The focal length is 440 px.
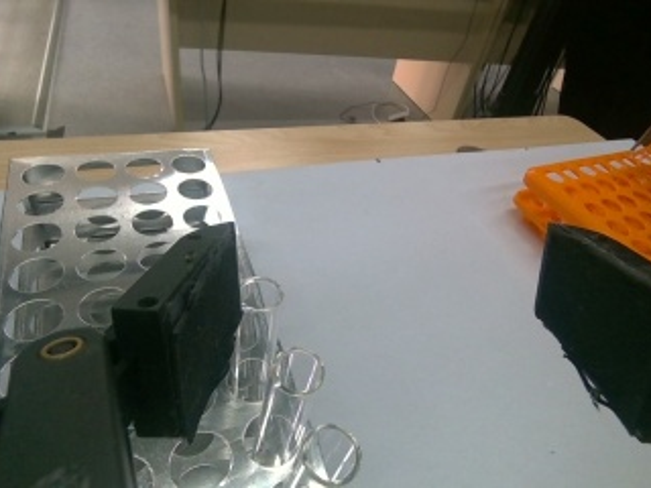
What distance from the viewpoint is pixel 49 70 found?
6.085 feet

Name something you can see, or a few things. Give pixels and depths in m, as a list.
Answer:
- shiny metal rack (66,267): 0.189 m

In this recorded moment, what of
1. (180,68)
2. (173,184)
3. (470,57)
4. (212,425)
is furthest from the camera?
(470,57)

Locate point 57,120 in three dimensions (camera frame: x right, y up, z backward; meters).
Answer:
(-0.948, 0.437, -1.598)

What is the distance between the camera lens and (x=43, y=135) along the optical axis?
4.991ft

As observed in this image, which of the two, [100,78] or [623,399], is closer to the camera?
[623,399]

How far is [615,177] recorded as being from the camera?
387 millimetres

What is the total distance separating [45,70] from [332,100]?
120.1 cm

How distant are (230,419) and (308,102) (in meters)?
1.971

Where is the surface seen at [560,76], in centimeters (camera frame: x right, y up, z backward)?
(77.5, 55.4, -141.7)

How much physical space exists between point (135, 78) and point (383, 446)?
6.736 feet

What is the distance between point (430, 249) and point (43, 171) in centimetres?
25.9

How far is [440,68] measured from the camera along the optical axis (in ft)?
6.122

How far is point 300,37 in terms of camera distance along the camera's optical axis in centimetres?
145.0

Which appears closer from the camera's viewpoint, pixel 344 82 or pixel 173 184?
pixel 173 184

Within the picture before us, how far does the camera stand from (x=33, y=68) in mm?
1841

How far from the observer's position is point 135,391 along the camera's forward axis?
70 millimetres

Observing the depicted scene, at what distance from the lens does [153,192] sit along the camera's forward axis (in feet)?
0.764
